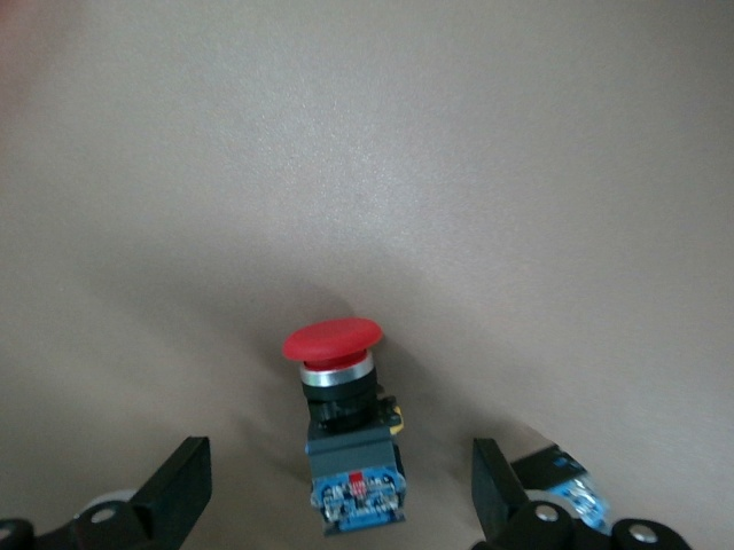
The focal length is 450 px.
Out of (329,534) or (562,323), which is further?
(562,323)

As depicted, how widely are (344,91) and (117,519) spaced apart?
0.17 metres

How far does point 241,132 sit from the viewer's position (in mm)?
185

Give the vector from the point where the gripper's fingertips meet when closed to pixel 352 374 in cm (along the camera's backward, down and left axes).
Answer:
(-0.7, -2.6, -0.3)

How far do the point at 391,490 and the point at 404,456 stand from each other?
0.98 inches

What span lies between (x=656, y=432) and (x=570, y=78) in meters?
0.17

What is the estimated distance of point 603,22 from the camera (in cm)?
18.8

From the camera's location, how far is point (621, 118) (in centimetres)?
19.2

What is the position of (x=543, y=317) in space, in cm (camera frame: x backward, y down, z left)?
(-19.7, 1.7, -7.7)

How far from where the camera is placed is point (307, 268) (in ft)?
0.63

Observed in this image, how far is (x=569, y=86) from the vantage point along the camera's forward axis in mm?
190

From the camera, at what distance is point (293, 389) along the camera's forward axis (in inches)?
7.67

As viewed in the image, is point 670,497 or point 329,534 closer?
point 329,534

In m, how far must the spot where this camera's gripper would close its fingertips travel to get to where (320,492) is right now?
0.03

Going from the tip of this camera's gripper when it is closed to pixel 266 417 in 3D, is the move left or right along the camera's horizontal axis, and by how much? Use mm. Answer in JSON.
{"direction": "left", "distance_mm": 35}

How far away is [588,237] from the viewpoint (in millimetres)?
196

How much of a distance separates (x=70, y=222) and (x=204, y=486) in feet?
0.40

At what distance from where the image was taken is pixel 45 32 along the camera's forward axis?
179 mm

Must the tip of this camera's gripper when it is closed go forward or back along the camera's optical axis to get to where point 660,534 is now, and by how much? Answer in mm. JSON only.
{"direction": "back", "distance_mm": 71}

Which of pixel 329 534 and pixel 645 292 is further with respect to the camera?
pixel 645 292

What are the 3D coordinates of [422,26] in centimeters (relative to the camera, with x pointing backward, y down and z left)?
(-18.5, -10.6, -2.2)

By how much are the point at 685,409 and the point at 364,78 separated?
0.683 feet

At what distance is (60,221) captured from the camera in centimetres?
18.4

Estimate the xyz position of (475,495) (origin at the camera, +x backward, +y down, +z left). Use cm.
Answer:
(-14.5, 7.1, -3.4)

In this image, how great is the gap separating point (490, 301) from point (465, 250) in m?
0.03
